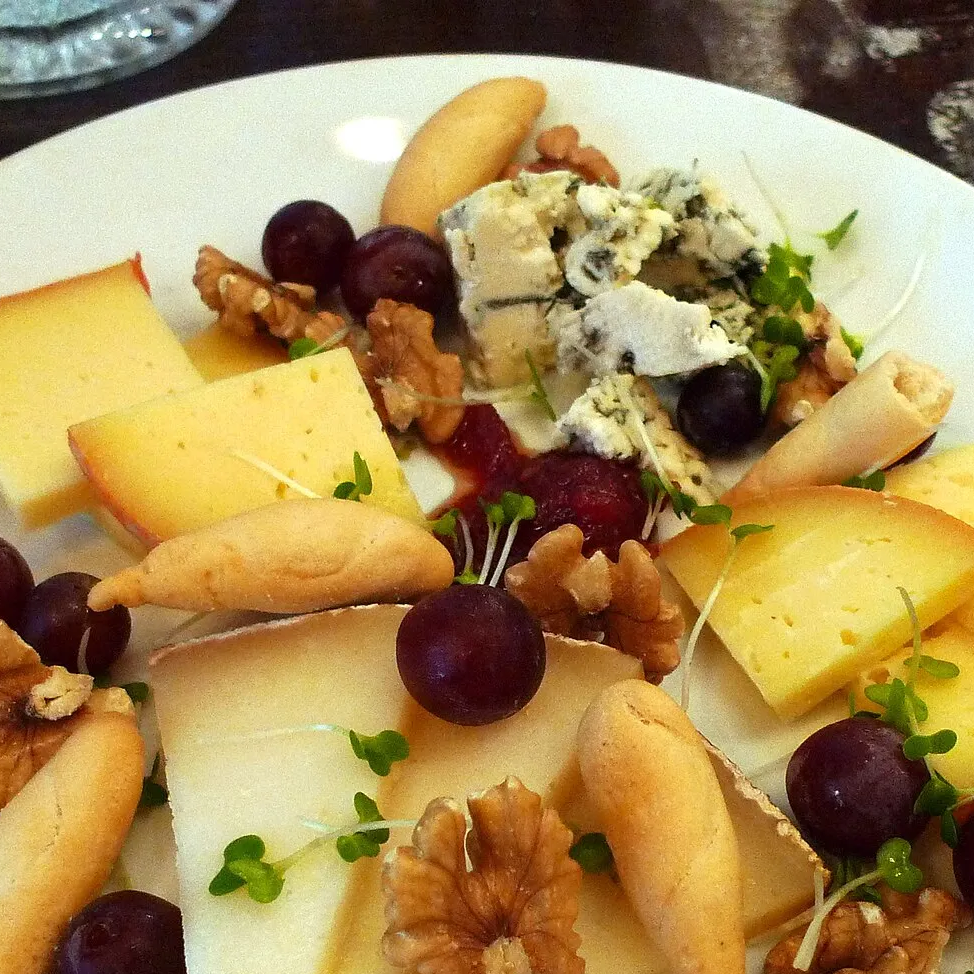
The pale yellow cheese slice at pixel (239, 445) and the breadstick at pixel (673, 855) are 106 millimetres apart.
The nearer to the camera, of the pale yellow cheese slice at pixel (239, 445) and the semi-hard cheese slice at pixel (266, 804), is the semi-hard cheese slice.
The walnut half at pixel (485, 910) appears at a camera distance of 211 millimetres.
Measured from the camera, the closer of the spot at pixel (788, 665) and the breadstick at pixel (673, 855) is the breadstick at pixel (673, 855).
The spot at pixel (630, 7) sits 412 millimetres from the camera.
Measured point to point, the semi-hard cheese slice at pixel (266, 804) and the walnut half at pixel (485, 910) are 37 millimetres apart.
